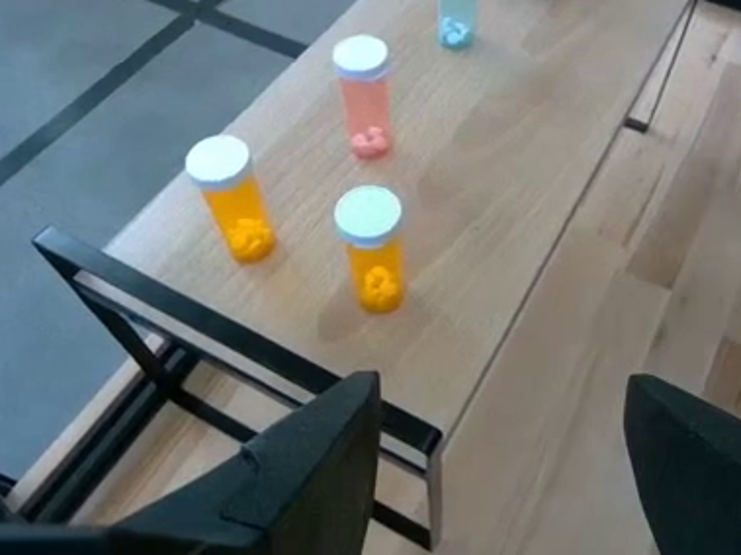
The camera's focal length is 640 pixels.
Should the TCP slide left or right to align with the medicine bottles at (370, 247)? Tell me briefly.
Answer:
Relative to the end effector, the medicine bottles at (370, 247) falls on the left.
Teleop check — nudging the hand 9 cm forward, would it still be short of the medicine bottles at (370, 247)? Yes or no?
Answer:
yes
